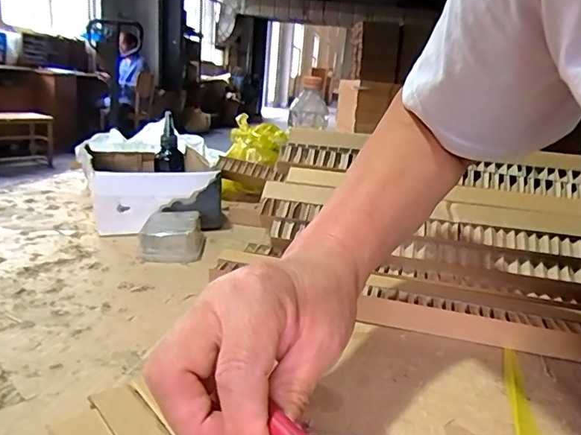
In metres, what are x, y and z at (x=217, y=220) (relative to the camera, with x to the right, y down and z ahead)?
(-0.098, 0.005, 0.660)

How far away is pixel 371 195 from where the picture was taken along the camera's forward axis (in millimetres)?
334

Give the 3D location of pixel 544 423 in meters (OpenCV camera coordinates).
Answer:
(0.177, 0.144, 0.325)

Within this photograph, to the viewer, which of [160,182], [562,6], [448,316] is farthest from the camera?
[160,182]

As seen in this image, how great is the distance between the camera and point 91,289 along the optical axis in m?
0.468

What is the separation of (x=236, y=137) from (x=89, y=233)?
320 mm

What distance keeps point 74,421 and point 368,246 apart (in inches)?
7.49

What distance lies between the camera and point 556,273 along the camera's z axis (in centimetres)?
47.6

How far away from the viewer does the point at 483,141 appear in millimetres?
346

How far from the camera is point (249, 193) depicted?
846 mm

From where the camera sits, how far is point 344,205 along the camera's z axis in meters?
0.325

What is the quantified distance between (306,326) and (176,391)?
0.067m

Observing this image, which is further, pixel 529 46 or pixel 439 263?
pixel 439 263

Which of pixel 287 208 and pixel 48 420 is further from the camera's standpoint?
pixel 287 208

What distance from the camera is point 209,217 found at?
648 millimetres

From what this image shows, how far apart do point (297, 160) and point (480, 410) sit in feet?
1.114

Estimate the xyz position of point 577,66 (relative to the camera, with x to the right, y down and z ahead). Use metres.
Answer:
(0.136, -0.071, 0.226)

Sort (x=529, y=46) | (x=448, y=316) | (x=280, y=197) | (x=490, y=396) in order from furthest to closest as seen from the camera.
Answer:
(x=280, y=197), (x=448, y=316), (x=490, y=396), (x=529, y=46)

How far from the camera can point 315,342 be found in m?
0.233

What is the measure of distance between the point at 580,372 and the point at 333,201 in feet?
0.861

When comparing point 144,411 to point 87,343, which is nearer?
point 144,411

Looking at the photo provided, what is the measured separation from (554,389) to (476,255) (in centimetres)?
15.8

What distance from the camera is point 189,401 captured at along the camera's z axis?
204 millimetres
